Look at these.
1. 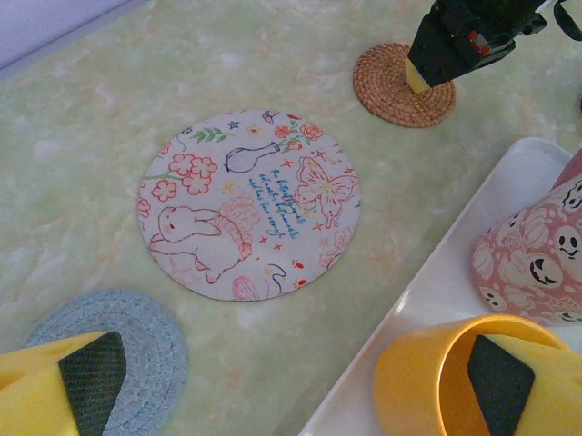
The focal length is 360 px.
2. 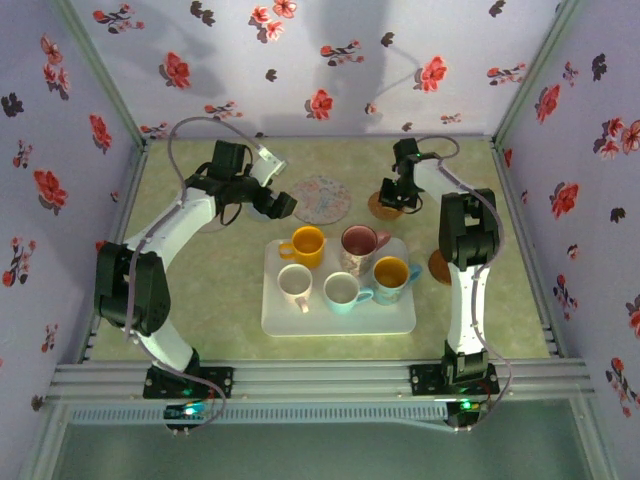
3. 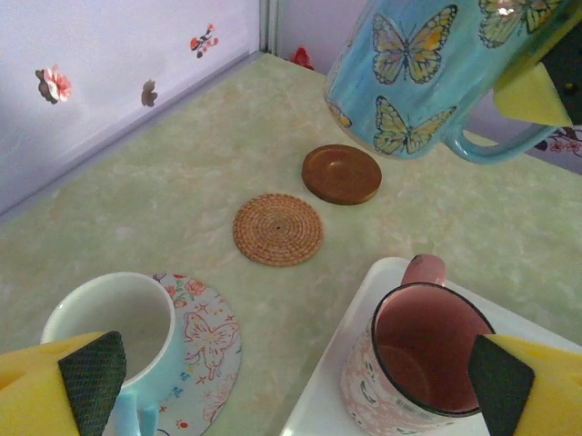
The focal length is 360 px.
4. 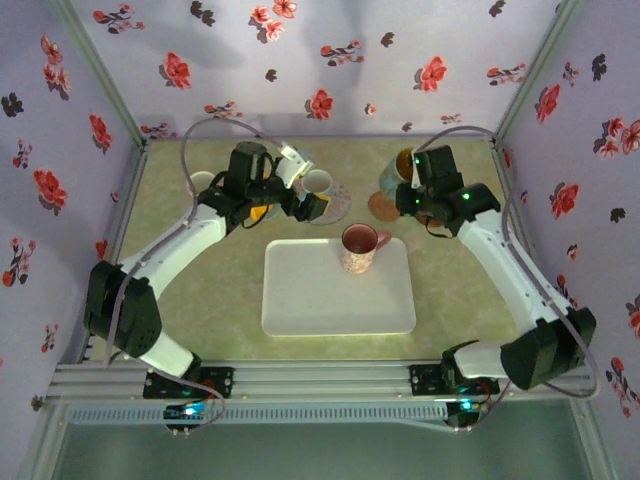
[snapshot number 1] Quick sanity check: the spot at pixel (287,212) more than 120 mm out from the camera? yes
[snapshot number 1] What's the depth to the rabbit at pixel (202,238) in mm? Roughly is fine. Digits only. 278
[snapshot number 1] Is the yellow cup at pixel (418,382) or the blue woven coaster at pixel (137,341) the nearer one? yellow cup
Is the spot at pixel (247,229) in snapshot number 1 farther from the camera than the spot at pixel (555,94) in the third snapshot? yes
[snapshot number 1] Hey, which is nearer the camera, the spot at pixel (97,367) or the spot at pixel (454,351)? spot at pixel (97,367)
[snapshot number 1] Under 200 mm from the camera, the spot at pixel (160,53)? no
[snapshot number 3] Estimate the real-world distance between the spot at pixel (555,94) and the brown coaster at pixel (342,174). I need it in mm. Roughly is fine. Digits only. 322
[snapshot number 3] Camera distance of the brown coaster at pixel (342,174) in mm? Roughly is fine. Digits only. 488
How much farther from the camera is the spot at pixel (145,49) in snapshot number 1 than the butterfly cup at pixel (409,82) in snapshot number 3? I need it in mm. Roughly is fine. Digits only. 168
